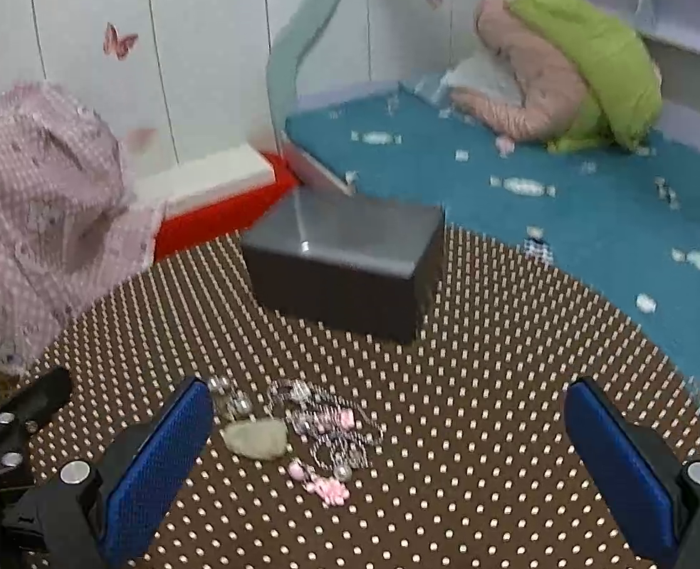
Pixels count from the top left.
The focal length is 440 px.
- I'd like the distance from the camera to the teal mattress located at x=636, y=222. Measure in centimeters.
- About 87.8 cm.
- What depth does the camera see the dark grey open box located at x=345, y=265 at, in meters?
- About 0.303 m.
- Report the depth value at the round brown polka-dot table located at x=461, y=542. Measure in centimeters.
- About 21.0 cm.
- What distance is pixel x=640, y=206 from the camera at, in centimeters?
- About 92.9 cm.
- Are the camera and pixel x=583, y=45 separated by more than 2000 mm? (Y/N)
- N.
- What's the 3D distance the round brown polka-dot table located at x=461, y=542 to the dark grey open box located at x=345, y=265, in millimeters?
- About 194 mm.
